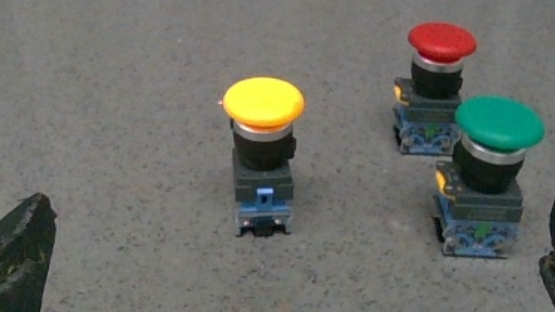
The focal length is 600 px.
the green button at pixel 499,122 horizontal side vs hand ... right
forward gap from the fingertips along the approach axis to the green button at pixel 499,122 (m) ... 0.139
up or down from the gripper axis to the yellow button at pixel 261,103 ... down
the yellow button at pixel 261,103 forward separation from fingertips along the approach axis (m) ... 0.163
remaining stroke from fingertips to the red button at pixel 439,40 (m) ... 0.229
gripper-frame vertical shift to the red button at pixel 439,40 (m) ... down 0.082
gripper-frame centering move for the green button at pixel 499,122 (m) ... right 0.106, then down 0.078
